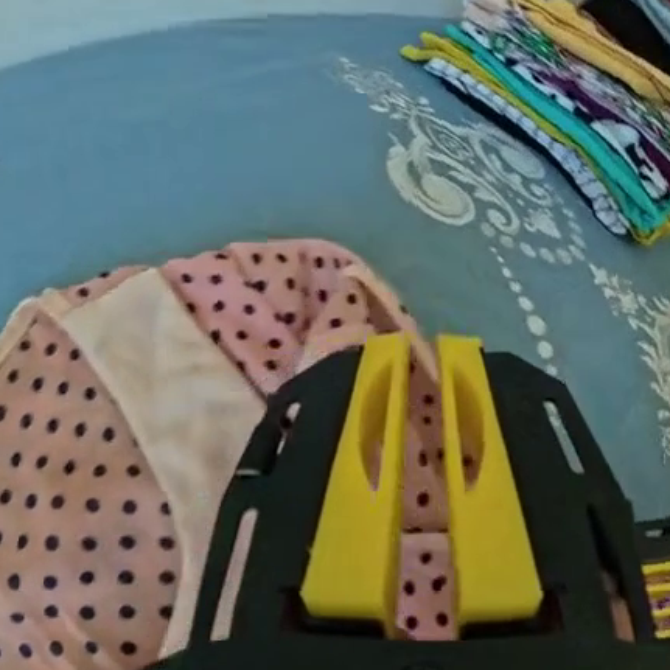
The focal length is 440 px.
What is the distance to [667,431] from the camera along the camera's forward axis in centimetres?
29.4

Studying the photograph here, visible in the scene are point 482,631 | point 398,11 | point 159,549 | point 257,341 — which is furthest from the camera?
point 398,11

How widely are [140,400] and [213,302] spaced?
0.207 feet

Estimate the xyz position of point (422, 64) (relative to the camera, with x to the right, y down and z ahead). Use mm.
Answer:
(100, -358, 509)

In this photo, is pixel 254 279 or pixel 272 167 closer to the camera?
pixel 254 279

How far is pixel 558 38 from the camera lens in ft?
1.175

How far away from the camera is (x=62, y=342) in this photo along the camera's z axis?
0.686 ft

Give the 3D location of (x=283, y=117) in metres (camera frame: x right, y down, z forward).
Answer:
(-0.050, -0.188, 0.359)

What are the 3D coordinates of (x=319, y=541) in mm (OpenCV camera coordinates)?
(-4, 35, 71)

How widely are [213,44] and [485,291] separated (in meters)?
0.372

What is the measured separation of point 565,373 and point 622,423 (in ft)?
0.208

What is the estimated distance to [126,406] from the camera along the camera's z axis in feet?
0.655

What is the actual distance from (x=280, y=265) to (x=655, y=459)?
1.030 ft

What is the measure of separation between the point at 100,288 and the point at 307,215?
0.147 meters

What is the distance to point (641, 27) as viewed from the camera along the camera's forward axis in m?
0.568

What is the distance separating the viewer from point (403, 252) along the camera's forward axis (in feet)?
1.027

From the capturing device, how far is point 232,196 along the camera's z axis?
294 millimetres

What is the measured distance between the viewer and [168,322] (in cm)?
22.0

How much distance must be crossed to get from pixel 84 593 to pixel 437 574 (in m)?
0.165

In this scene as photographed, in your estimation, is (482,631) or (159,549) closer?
(482,631)

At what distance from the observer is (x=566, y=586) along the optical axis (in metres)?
0.055

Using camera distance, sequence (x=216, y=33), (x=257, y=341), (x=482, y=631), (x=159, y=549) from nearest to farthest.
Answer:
(x=482, y=631) → (x=159, y=549) → (x=257, y=341) → (x=216, y=33)

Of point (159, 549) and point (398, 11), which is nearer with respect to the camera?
point (159, 549)
